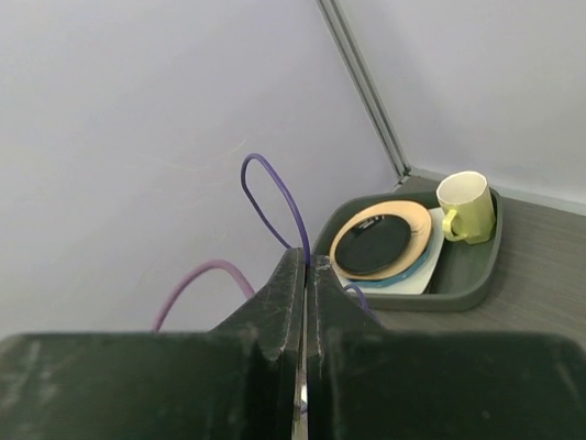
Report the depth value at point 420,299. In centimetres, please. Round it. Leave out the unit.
66
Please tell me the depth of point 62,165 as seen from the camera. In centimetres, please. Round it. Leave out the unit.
67
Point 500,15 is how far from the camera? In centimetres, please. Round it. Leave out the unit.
59
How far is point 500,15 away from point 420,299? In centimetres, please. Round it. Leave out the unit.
43
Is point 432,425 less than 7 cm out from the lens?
yes
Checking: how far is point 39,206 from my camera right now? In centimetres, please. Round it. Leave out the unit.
67
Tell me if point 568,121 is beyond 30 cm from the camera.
yes
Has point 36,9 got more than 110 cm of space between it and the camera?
no
